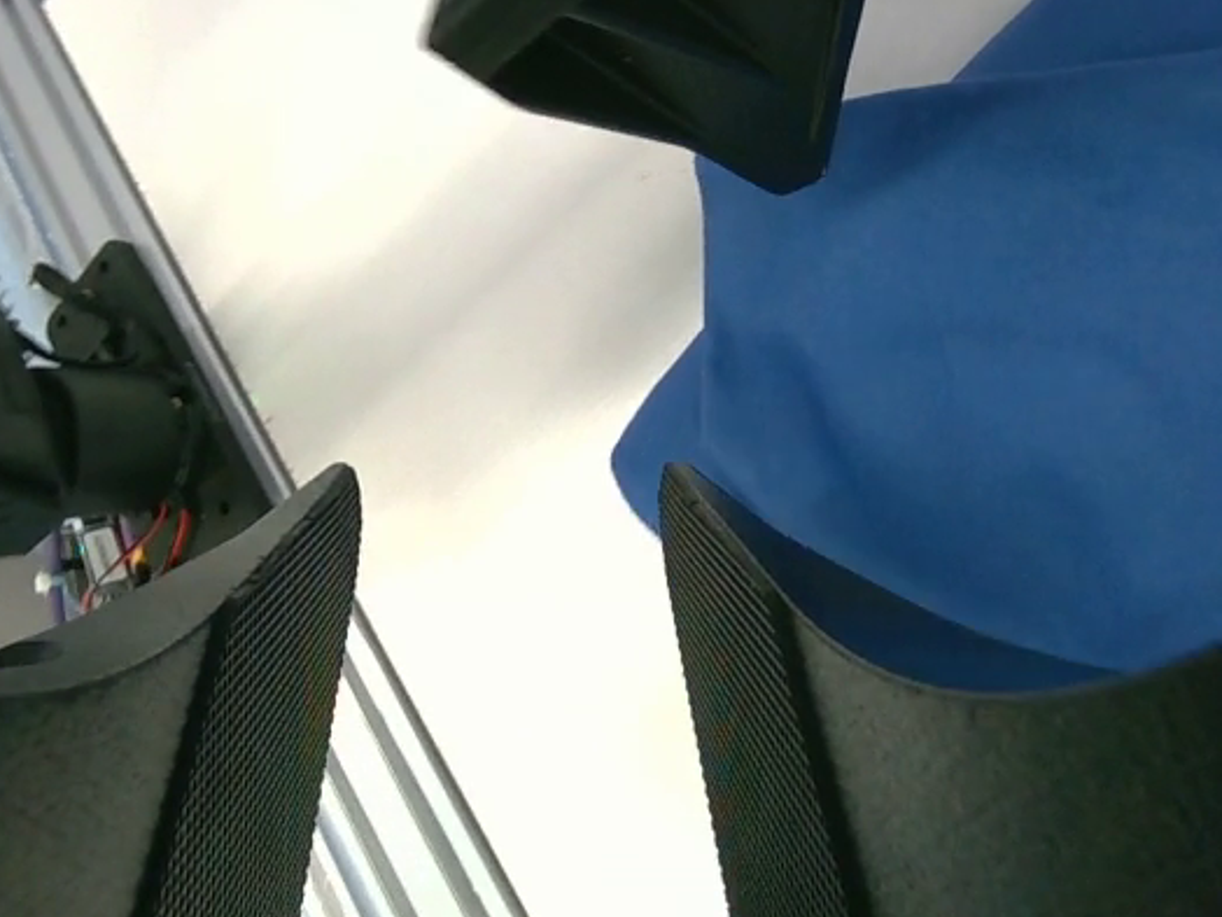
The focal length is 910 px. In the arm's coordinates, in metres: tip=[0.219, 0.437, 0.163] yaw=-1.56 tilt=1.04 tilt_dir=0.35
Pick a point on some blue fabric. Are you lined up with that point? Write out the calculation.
Blue fabric: pixel (975, 369)
Where the gripper would land if lowered straight down: (759, 466)
Gap right in the picture: about 0.065 m
Gap up in the picture: about 0.022 m
Picture right, in the arm's axes = (cos(yaw), sin(yaw)) = (cos(-1.56), sin(-1.56)) = (0.011, -1.000)
Picture up, in the arm's axes = (-sin(yaw), cos(yaw)) = (1.000, 0.011)
Move = gap right * picture right + gap up * picture up = 0.065 * (0.011, -1.000) + 0.022 * (1.000, 0.011) = (0.023, -0.065) m
New position = tip + move = (0.219, 0.437) + (0.023, -0.065) = (0.242, 0.372) m
Length of the move = sqrt(0.023^2 + (-0.065)^2) = 0.069 m
Lined up (within 0.02 m)? 0.069 >= 0.02, so no
